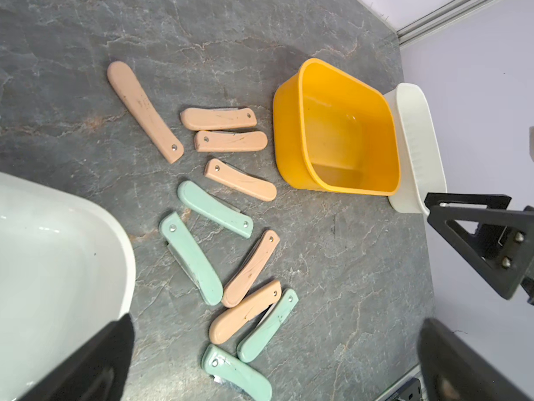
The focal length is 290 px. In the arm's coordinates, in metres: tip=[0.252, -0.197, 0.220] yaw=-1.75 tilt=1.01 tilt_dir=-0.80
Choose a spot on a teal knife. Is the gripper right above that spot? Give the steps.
Teal knife: pixel (182, 246)
Spot straight below the gripper: (119, 299)
Gap right in the image ≈ 0.066 m
Gap up in the image ≈ 0.036 m
Image right, in the arm's axes = (cos(yaw), sin(yaw)) = (cos(-1.75), sin(-1.75)) = (-0.178, -0.984)
Image up, in the arm's axes = (-sin(yaw), cos(yaw)) = (0.984, -0.178)
Move = gap right × image right + gap up × image up = 0.066 × (-0.178, -0.984) + 0.036 × (0.984, -0.178) = (0.024, -0.071) m
New position = tip + move = (0.252, -0.197) + (0.024, -0.071) = (0.276, -0.268) m
Distance to move = √(0.024² + (-0.071)²) = 0.075 m
Lined up (within 0.02 m)? 0.075 ≥ 0.02, so no
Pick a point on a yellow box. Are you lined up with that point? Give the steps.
Yellow box: pixel (336, 150)
Spot straight below the gripper: (119, 299)
Gap right in the image ≈ 0.330 m
Gap up in the image ≈ 0.193 m
Image right, in the arm's axes = (cos(yaw), sin(yaw)) = (cos(-1.75), sin(-1.75)) = (-0.178, -0.984)
Image up, in the arm's axes = (-sin(yaw), cos(yaw)) = (0.984, -0.178)
Move = gap right × image right + gap up × image up = 0.330 × (-0.178, -0.984) + 0.193 × (0.984, -0.178) = (0.131, -0.359) m
New position = tip + move = (0.252, -0.197) + (0.131, -0.359) = (0.383, -0.556) m
Distance to move = √(0.131² + (-0.359)²) = 0.382 m
Lined up (within 0.02 m)? 0.382 ≥ 0.02, so no
